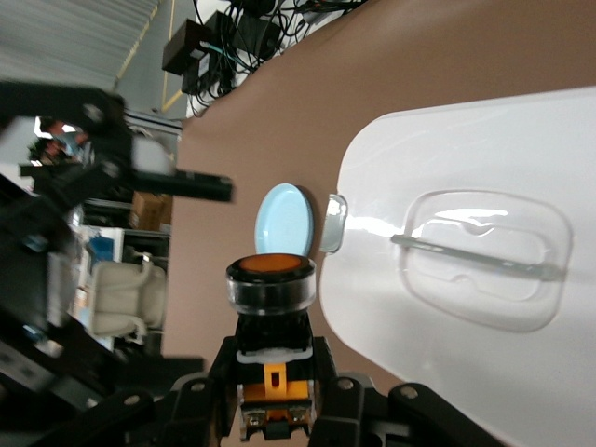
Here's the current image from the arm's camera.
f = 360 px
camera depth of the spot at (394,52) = 21.0 inches
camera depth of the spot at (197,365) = 9.2 inches
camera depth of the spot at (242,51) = 36.3 inches
